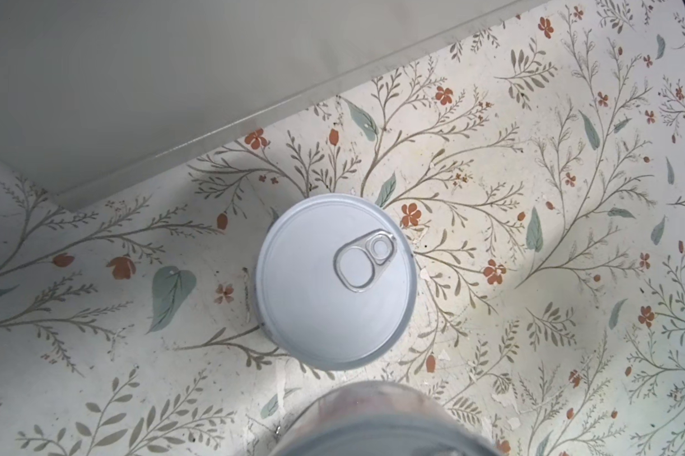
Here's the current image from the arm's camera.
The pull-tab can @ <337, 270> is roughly 7 centimeters across.
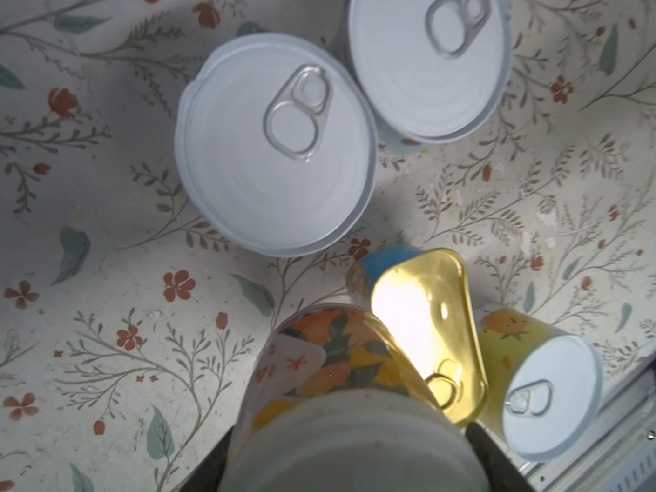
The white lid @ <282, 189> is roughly 7 centimeters across.
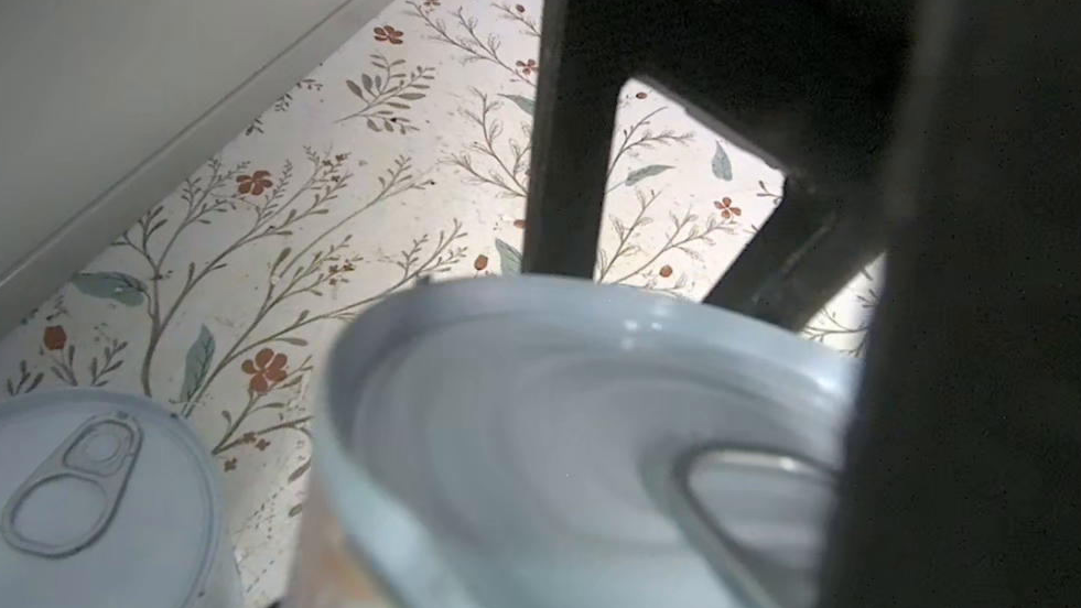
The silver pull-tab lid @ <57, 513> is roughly 2 centimeters across.
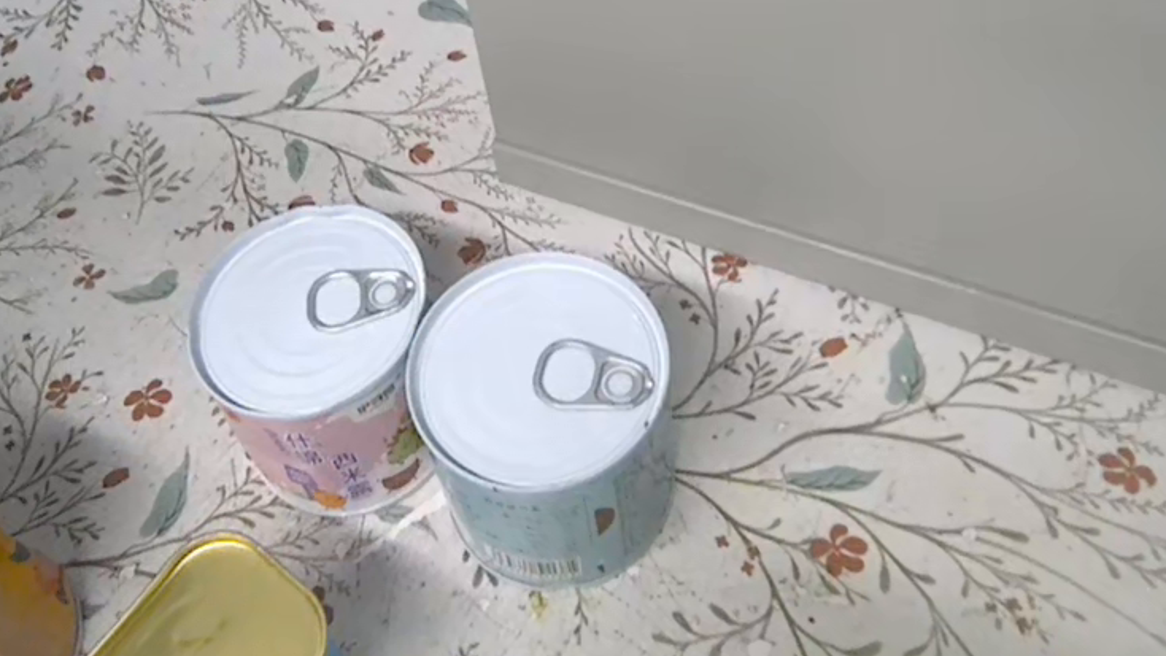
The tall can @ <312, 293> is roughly 6 centimeters across.
